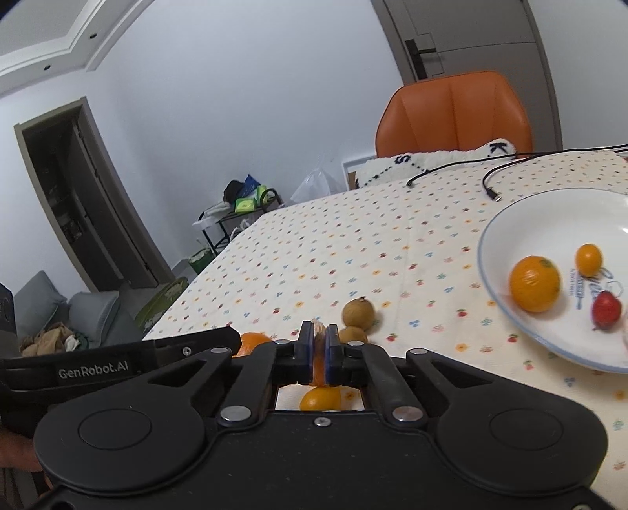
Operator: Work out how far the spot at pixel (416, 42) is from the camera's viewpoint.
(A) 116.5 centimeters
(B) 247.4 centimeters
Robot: A
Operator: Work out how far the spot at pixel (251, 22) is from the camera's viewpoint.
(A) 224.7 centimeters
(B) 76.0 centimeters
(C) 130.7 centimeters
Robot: C
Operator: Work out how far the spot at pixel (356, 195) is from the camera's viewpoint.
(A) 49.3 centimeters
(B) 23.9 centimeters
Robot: A
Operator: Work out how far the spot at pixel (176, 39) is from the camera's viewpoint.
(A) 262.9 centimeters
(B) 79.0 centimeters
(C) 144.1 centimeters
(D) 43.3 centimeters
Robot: C
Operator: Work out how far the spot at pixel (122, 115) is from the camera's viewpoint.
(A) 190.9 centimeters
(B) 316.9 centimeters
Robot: A
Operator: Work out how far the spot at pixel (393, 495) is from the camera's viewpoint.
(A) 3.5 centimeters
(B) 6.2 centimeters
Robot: A
